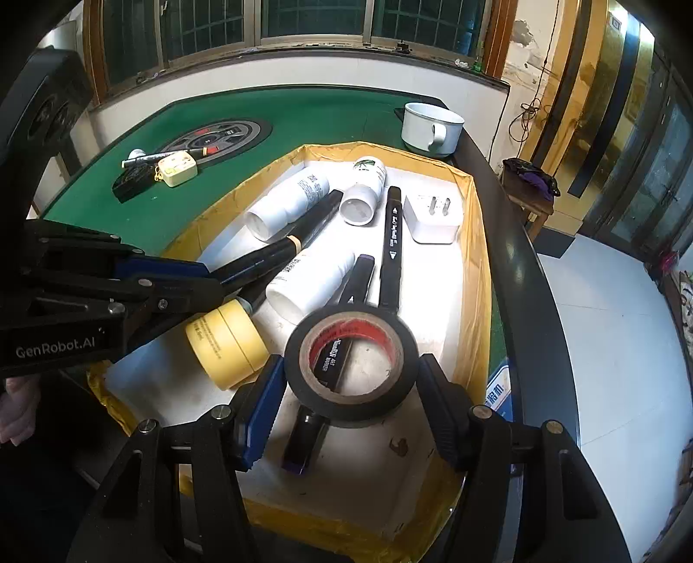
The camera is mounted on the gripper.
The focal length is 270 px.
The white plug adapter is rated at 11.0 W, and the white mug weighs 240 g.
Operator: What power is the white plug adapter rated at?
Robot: The white plug adapter is rated at 11.0 W.
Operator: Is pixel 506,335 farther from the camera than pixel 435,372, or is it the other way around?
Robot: pixel 506,335
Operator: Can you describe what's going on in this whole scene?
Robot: A black gripper is holding a roll of tape above a shallow tray on a green-topped table, with another robot arm reaching in from the left. The tray contains pens, white bottles and other small items. Behind the table are windows, and a pale tiled floor is visible to the right.
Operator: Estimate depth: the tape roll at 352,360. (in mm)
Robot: 151
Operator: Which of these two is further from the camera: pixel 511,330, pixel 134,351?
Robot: pixel 511,330
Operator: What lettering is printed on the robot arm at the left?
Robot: GenRobot.AI
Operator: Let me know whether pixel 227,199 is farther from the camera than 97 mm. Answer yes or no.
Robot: Yes
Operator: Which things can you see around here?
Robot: I can see a roll of black tape, markers, white bottles, a white plug adapter, a yellow container, a tray, a white mug and robot grippers.
